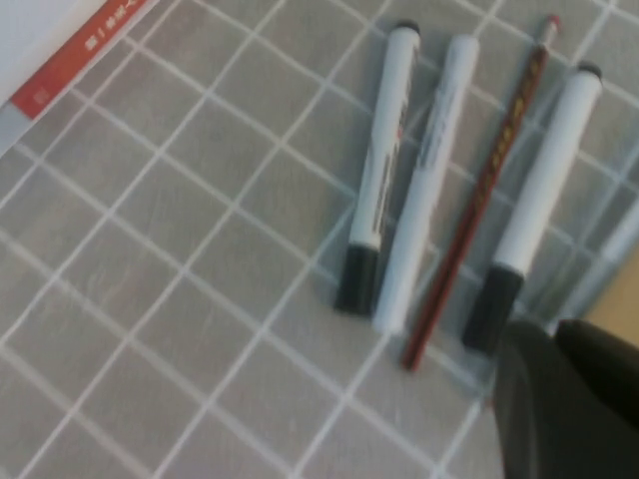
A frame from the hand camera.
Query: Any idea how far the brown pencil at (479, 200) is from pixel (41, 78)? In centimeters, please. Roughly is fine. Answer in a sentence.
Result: As the crow flies, the brown pencil at (479, 200) to pixel (41, 78) is 22cm.
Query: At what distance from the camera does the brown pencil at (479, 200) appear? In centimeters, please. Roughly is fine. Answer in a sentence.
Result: The camera is separated from the brown pencil at (479, 200) by 28cm.
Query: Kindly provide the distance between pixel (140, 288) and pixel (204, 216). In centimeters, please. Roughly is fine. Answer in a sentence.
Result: As the crow flies, pixel (140, 288) to pixel (204, 216) is 5cm.
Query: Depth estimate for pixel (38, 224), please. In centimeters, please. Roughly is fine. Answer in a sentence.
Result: The photo places pixel (38, 224) at a depth of 30cm.
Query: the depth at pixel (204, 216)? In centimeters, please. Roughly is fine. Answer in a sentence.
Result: The depth of pixel (204, 216) is 29cm.
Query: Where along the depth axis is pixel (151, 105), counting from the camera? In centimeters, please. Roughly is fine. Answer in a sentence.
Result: Pixel (151, 105) has a depth from the camera of 31cm.
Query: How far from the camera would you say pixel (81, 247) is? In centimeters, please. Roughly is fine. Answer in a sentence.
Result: Pixel (81, 247) has a depth from the camera of 29cm.
